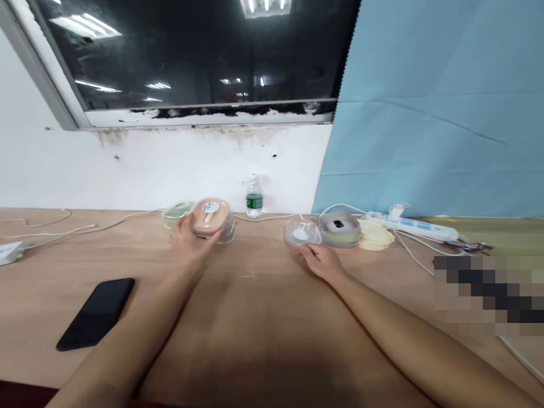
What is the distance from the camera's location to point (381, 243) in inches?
21.73

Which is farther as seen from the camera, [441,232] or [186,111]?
[441,232]

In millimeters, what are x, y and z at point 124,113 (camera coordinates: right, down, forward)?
(-488, -400, 528)

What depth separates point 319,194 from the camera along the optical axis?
707 mm

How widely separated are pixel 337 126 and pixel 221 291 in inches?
25.63

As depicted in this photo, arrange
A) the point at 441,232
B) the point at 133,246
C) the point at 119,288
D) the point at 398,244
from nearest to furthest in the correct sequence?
the point at 119,288 < the point at 133,246 < the point at 398,244 < the point at 441,232

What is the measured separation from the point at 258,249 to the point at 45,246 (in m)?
0.695

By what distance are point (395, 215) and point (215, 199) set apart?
1.981ft

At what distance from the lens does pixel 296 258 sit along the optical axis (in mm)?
501

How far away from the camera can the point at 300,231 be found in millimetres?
562

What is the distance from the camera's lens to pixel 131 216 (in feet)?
2.133

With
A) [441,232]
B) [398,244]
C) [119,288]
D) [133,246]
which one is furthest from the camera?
[441,232]

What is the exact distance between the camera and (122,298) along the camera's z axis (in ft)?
1.098

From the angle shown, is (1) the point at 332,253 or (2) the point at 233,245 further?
(2) the point at 233,245

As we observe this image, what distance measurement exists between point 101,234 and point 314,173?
798mm

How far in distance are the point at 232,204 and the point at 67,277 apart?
534 mm

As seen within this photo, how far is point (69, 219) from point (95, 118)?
557 mm

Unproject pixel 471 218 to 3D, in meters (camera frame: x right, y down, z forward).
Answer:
(0.725, 0.072, 0.800)

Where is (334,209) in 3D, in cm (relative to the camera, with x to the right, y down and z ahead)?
(23.6, 2.9, 74.7)

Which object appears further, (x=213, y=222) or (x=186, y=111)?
(x=186, y=111)

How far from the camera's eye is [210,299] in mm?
364

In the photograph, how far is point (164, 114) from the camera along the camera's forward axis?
537 mm

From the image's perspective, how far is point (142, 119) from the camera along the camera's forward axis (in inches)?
21.21
